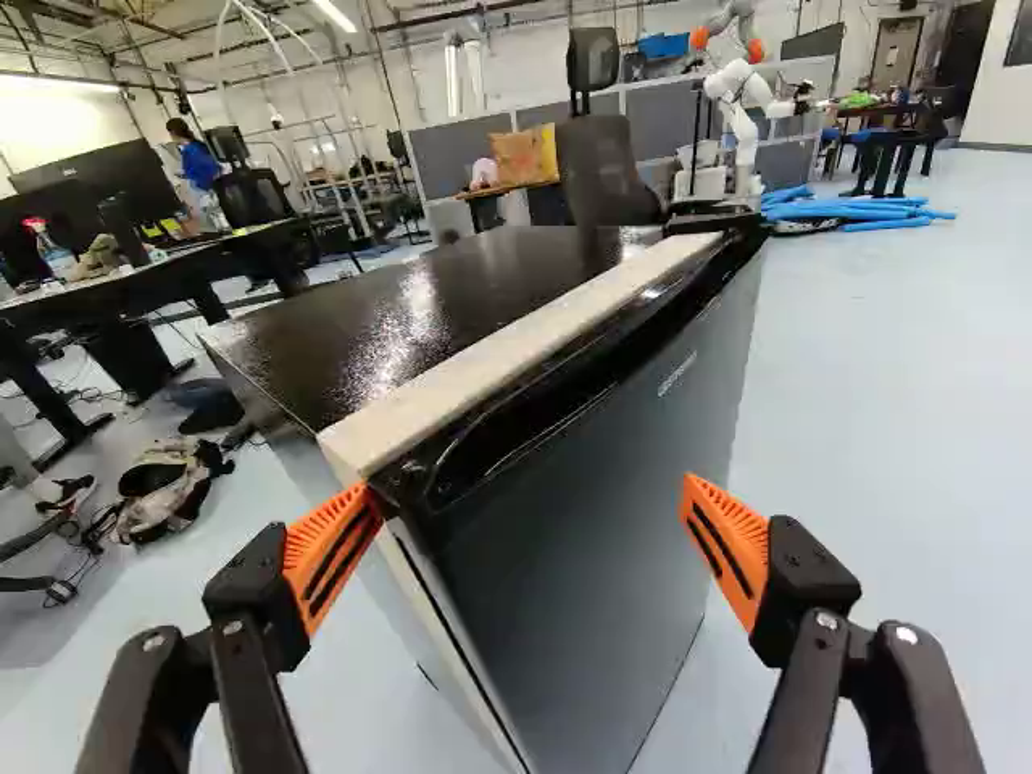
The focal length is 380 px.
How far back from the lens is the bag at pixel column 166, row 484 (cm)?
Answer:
Estimated at 137 centimeters.
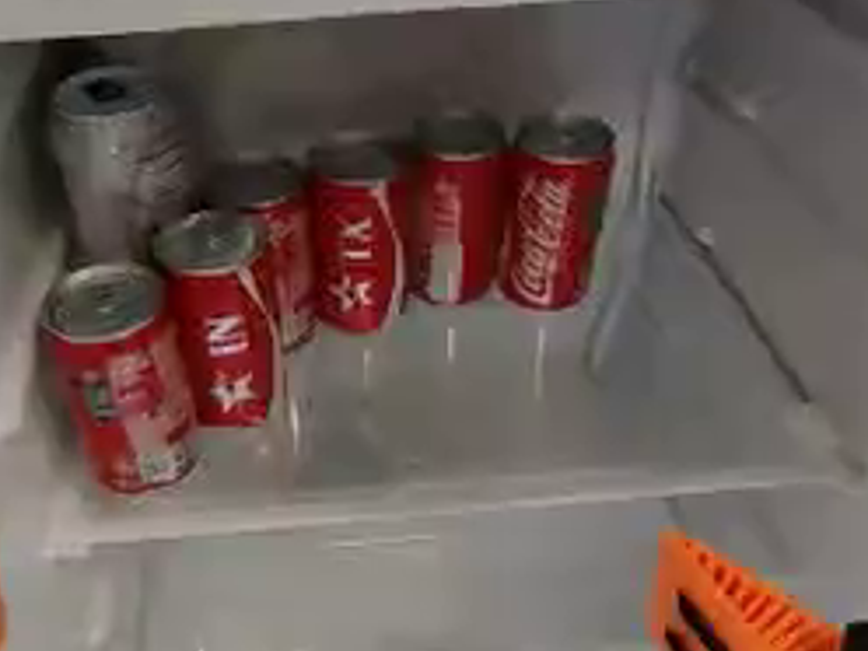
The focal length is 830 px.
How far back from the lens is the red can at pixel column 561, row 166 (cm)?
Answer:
Estimated at 43 centimeters.
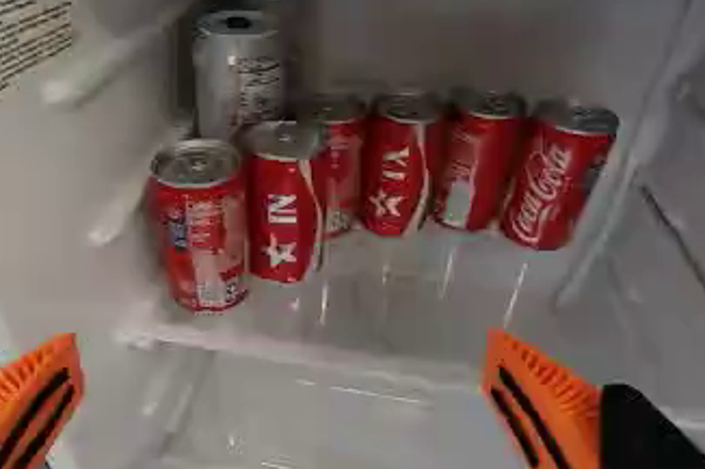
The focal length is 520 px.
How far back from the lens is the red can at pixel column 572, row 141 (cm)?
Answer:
Estimated at 34 centimeters.
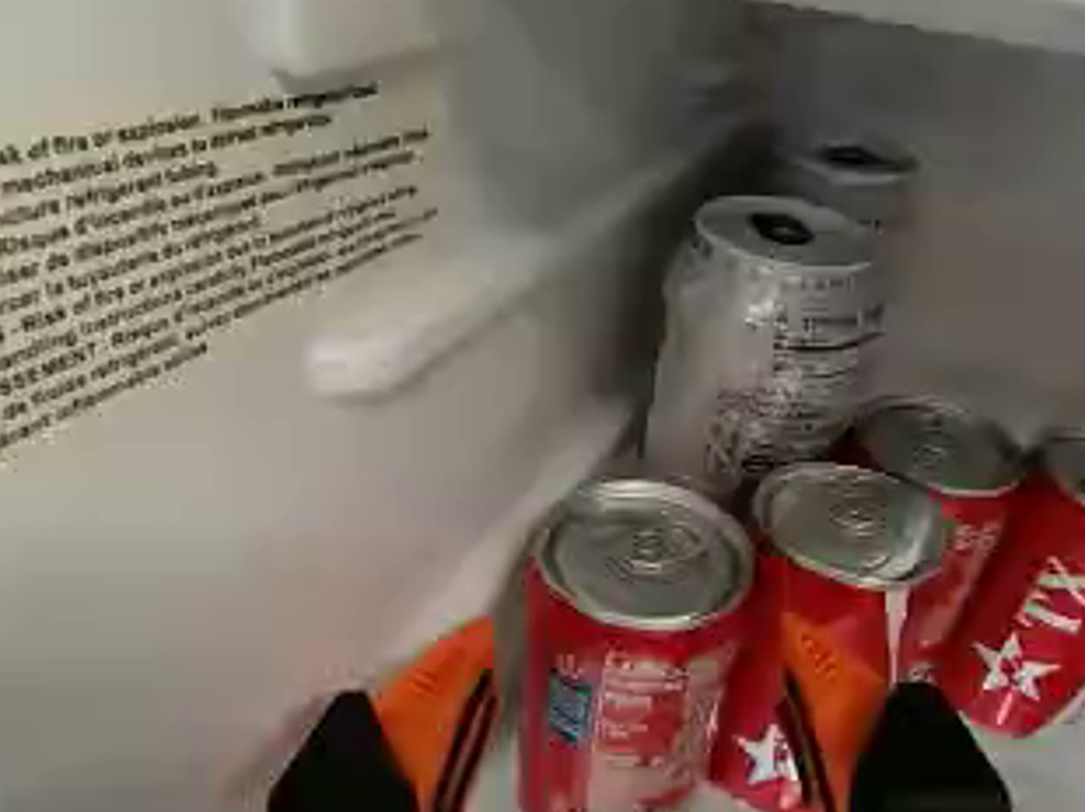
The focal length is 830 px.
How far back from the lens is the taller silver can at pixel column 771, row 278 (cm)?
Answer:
Estimated at 23 centimeters.
